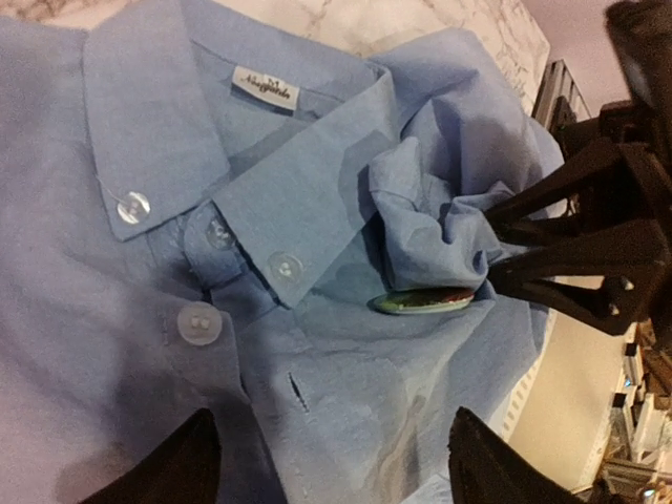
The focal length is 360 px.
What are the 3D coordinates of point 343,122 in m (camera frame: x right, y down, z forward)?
(0.004, -0.052, 0.142)

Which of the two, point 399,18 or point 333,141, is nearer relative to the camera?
point 333,141

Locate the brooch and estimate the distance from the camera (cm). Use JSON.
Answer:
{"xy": [423, 302], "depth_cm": 13.2}

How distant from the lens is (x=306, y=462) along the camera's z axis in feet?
0.273

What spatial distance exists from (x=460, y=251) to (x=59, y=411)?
158 mm

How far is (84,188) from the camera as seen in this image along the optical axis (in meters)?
0.102

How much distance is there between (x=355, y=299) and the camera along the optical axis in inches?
5.60

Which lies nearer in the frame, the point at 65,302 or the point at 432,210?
the point at 65,302

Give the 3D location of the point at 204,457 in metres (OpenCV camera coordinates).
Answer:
(-0.035, 0.056, 0.081)

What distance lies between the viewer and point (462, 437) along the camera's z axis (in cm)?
8.5

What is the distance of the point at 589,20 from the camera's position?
1.209 feet

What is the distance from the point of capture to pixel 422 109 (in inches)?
7.11

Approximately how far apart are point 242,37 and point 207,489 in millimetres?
187

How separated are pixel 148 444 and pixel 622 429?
0.848 meters

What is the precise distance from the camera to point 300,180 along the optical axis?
0.431 feet

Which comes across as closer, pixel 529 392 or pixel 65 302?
pixel 65 302

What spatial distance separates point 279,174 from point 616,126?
0.371m

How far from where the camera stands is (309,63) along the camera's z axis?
0.166 meters
